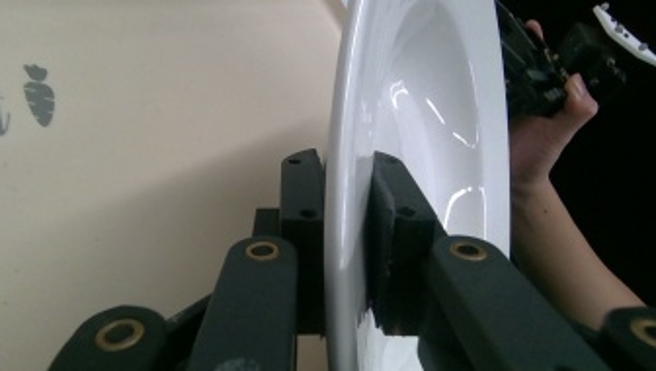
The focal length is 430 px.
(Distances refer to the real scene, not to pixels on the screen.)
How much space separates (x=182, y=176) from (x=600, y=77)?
382 millimetres

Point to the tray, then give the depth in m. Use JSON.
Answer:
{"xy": [123, 94], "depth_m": 0.145}

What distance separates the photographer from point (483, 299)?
6.5 centimetres

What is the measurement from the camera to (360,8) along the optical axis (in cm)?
8.2

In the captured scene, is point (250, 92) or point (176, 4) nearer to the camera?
point (176, 4)

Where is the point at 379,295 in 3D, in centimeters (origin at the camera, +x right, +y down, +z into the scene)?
(1.0, 2.3, 8.8)

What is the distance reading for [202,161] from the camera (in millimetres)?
164

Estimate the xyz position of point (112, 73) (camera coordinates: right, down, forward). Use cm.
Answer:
(-7.6, -4.0, 14.4)

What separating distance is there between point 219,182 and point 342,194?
0.325 ft

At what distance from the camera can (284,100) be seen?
0.749ft

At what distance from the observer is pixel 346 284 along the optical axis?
0.078 metres

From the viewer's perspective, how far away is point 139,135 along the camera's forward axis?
0.473 feet

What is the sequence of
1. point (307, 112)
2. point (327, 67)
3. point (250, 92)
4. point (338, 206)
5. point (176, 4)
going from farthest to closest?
point (327, 67)
point (307, 112)
point (250, 92)
point (176, 4)
point (338, 206)

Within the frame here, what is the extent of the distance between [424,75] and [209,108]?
0.093m

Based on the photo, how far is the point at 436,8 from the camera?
17.9 cm

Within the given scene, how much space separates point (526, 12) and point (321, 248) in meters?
1.133

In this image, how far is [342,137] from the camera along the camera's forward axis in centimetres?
7.9

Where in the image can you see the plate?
(426, 94)

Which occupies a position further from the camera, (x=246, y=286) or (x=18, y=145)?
(x=18, y=145)
